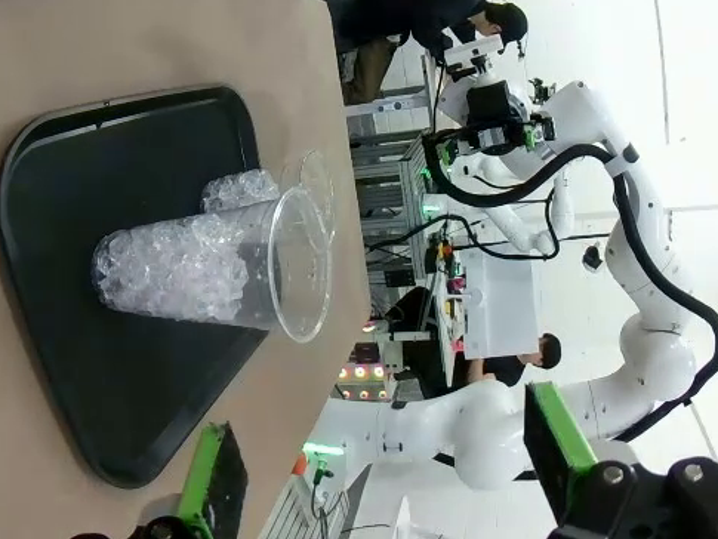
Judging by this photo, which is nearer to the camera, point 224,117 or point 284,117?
point 224,117

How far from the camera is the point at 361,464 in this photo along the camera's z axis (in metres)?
0.947

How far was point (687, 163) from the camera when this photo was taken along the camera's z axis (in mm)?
3761

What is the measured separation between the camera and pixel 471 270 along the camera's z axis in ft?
9.066

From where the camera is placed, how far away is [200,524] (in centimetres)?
10.1

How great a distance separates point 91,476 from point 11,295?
140mm

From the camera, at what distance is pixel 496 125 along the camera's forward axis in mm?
635

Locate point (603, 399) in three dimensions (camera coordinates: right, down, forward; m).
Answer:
(0.387, 0.206, 0.771)

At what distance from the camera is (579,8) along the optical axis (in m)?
3.600

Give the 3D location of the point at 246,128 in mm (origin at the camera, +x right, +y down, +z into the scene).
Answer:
(-119, -149, 542)

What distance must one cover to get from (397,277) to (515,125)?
2055mm

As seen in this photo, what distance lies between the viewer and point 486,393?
93.6cm

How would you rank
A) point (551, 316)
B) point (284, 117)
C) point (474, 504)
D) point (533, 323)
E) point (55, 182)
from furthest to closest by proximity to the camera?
point (551, 316) > point (474, 504) > point (533, 323) > point (284, 117) > point (55, 182)

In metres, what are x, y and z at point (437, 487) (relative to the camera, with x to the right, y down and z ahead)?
(0.509, 1.435, 3.284)

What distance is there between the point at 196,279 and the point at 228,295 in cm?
2.3

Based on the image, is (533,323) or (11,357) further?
(533,323)

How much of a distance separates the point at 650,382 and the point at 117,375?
0.720 meters

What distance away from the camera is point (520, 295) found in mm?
2616

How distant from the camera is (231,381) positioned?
49.1 centimetres

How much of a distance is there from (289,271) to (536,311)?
2.412 meters

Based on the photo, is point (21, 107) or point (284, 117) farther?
point (284, 117)

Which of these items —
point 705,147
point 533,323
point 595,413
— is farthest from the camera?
point 705,147

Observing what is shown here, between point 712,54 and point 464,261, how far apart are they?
2881 mm
